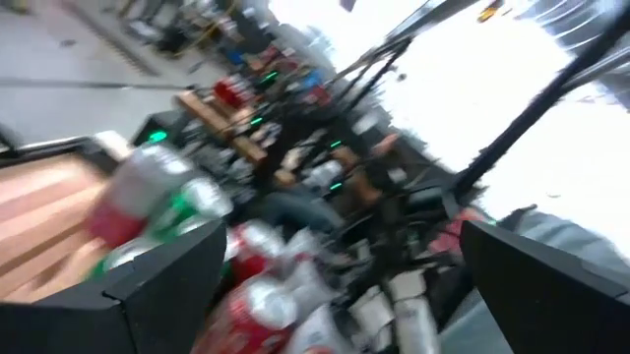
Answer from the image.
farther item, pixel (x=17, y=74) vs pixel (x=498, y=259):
pixel (x=17, y=74)
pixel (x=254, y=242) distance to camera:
35 cm
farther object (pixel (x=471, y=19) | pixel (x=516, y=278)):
pixel (x=471, y=19)
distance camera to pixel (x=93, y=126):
250 cm
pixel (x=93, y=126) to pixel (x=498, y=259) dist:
306 cm
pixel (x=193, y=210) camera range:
32 cm
